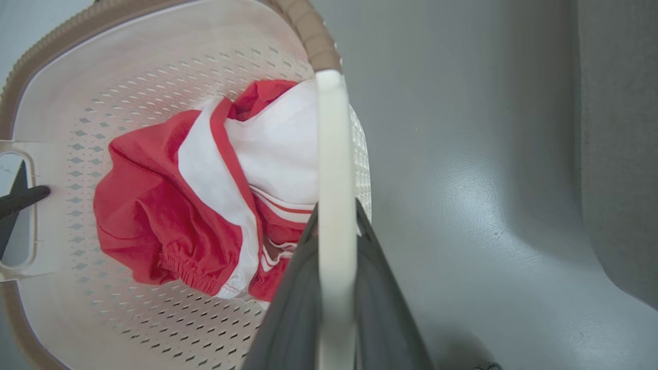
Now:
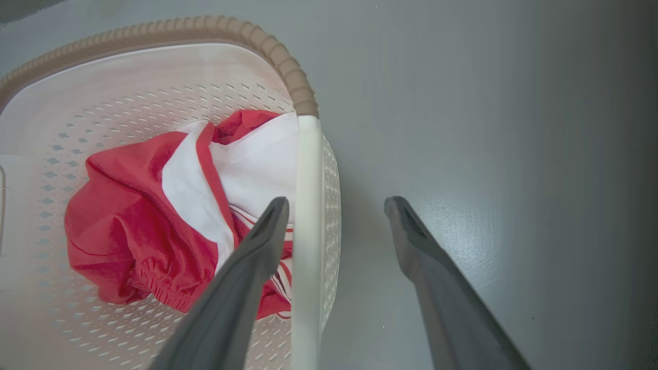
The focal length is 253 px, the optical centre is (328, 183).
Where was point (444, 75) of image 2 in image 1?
out of view
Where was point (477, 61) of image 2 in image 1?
out of view
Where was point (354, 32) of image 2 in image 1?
out of view
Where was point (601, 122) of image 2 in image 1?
out of view
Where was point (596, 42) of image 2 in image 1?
out of view
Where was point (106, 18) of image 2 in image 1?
out of view
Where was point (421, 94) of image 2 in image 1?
out of view
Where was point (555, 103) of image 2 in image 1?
out of view
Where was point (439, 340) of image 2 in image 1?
on the gripper
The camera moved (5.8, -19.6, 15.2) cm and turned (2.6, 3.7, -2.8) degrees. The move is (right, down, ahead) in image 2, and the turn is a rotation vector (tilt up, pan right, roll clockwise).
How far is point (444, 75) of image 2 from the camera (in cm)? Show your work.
Match in image 1: out of view, so can't triangulate
Estimated depth ≈ 22.7 cm
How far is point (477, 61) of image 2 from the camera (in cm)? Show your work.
Match in image 1: out of view, so can't triangulate
Estimated depth ≈ 22.1 cm
